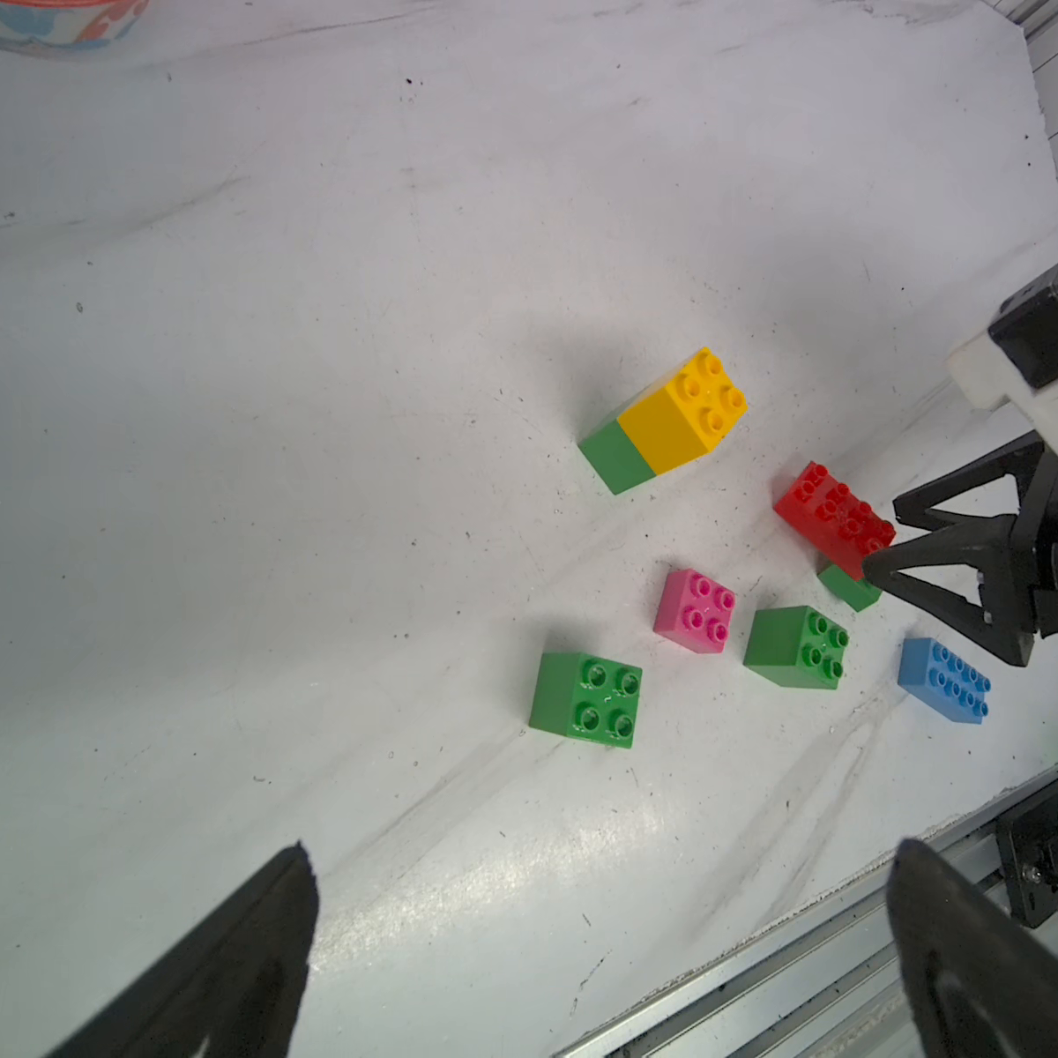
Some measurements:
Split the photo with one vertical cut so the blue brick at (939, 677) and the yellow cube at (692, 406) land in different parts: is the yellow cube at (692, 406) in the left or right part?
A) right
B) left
B)
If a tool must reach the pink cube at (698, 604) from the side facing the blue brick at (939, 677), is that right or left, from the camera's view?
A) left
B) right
B)
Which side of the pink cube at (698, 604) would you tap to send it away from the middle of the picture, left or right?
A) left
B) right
A)
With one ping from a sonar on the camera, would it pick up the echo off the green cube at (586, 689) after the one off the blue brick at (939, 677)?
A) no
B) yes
A)
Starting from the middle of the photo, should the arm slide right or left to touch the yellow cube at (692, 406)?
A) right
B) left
A)
